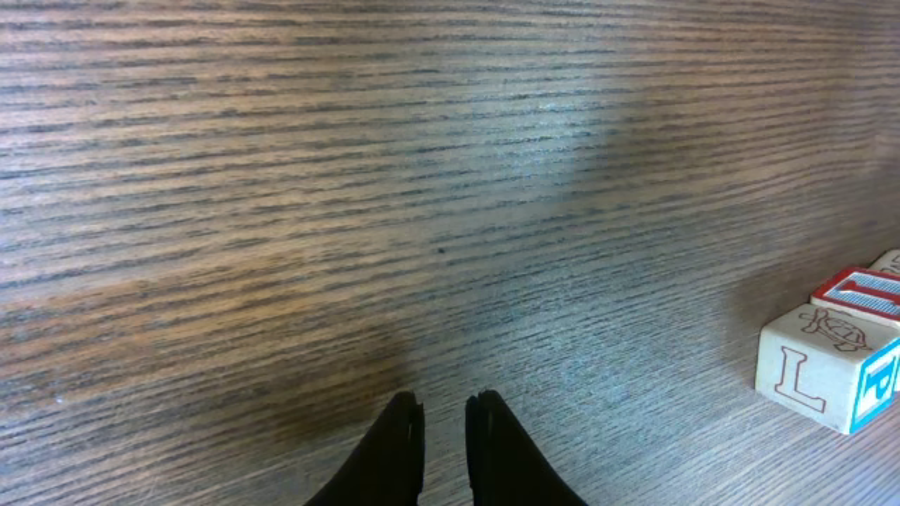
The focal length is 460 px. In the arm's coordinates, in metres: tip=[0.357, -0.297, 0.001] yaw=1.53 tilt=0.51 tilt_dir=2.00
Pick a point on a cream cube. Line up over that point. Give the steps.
Cream cube: pixel (830, 353)
Going straight down, the gripper lands at: (422, 388)
Gap right in the picture ~ 0.135 m
Gap up in the picture ~ -0.009 m, after correcting for the viewing angle (in raw pixels, the point is above the landing spot)
Picture right, in the arm's axes = (cos(yaw), sin(yaw)) = (cos(1.53), sin(1.53)) = (0.041, 0.999)
Picture up, in the arm's axes = (-sin(yaw), cos(yaw)) = (-0.999, 0.041)
Move = gap right * picture right + gap up * picture up = 0.135 * (0.041, 0.999) + (-0.009) * (-0.999, 0.041) = (0.015, 0.134) m
Goal = tip + move = (0.357, -0.297) + (0.015, 0.134) = (0.372, -0.163) m
Length of the move = sqrt(0.015**2 + 0.134**2) = 0.135 m
Lined up to begin with (within 0.02 m)? 0.135 >= 0.02, so no
